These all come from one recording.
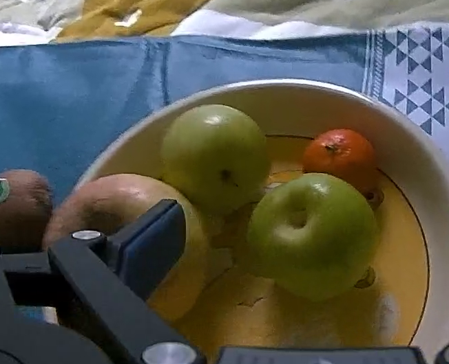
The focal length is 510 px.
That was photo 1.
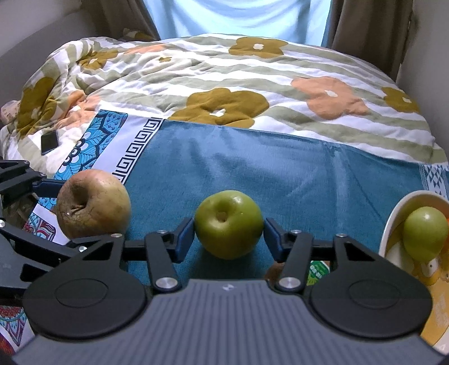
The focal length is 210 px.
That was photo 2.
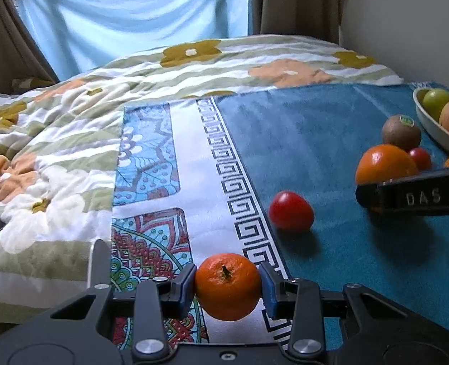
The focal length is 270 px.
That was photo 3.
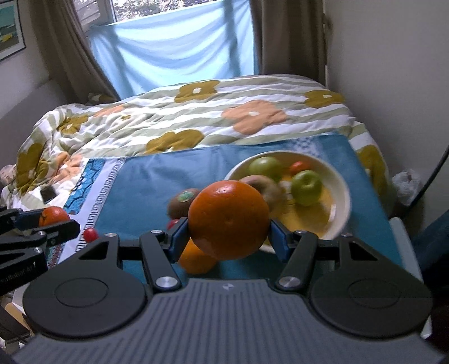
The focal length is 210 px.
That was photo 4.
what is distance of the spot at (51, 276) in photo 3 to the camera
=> The depth at the spot at (51, 276) in photo 3 is 40.1 cm.
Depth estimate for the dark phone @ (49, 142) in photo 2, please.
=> The z-distance from the camera to the dark phone @ (49, 142) in photo 2 is 56.5 cm.
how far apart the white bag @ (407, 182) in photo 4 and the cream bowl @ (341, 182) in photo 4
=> A straight line from the white bag @ (407, 182) in photo 4 to the cream bowl @ (341, 182) in photo 4 would be 62.4 cm long.
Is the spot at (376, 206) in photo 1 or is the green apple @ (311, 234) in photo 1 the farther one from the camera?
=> Of the spot at (376, 206) in photo 1 and the green apple @ (311, 234) in photo 1, the more distant from the viewpoint is the spot at (376, 206) in photo 1.
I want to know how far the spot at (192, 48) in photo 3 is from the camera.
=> Measured from the camera, the spot at (192, 48) in photo 3 is 110.6 cm away.
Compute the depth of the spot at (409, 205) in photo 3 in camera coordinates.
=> The z-distance from the camera to the spot at (409, 205) in photo 3 is 12.3 cm.
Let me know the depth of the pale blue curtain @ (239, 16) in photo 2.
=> Judging by eye, the pale blue curtain @ (239, 16) in photo 2 is 110.5 cm from the camera.
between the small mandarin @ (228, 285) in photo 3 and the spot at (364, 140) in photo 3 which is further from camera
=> Comparing the spot at (364, 140) in photo 3 and the small mandarin @ (228, 285) in photo 3, the more distant object is the spot at (364, 140) in photo 3.
